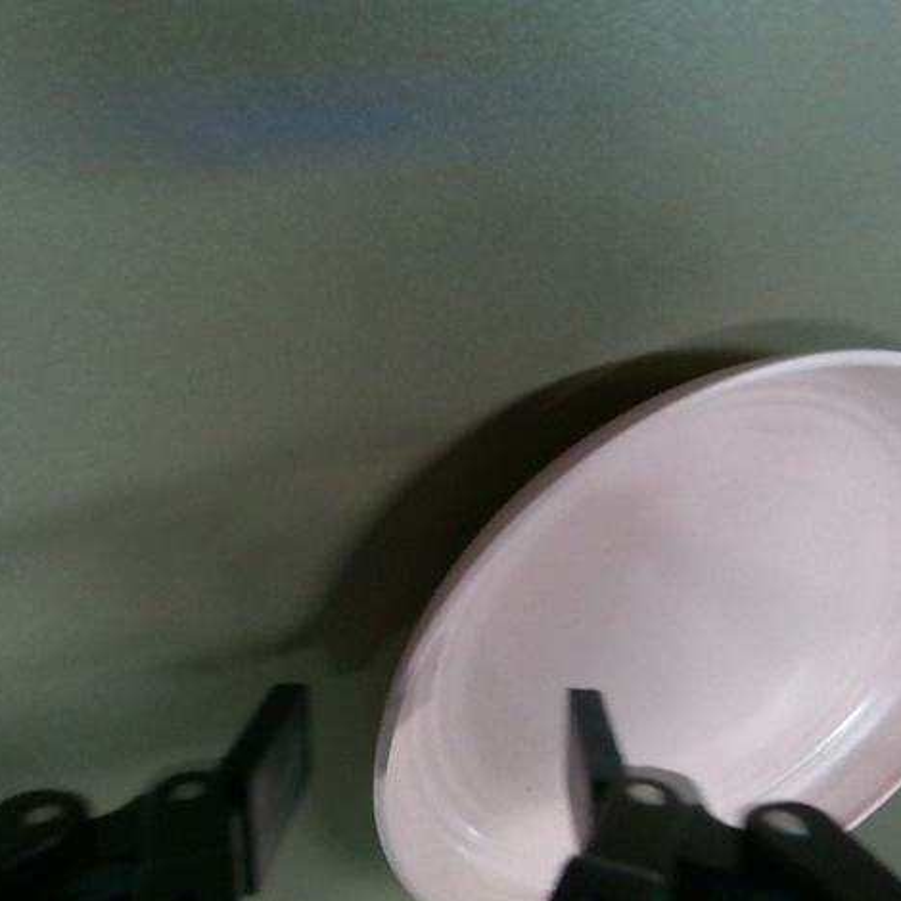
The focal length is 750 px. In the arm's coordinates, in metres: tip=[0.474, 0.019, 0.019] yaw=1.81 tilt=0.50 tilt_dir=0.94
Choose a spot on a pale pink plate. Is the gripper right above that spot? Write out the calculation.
Pale pink plate: pixel (781, 560)
Going straight down, the gripper lands at: (420, 706)
Gap right in the image: about 0.109 m
Gap up in the image: about 0.009 m
Image right, in the arm's axes = (cos(yaw), sin(yaw)) = (cos(1.81), sin(1.81)) = (-0.237, 0.972)
Image up, in the arm's axes = (-sin(yaw), cos(yaw)) = (-0.972, -0.237)
Move = gap right * image right + gap up * image up = 0.109 * (-0.237, 0.972) + 0.009 * (-0.972, -0.237) = (-0.035, 0.104) m
New position = tip + move = (0.474, 0.019) + (-0.035, 0.104) = (0.439, 0.123) m
Distance to move = sqrt((-0.035)^2 + 0.104^2) = 0.110 m
Lined up (within 0.02 m)? 0.110 >= 0.02, so no
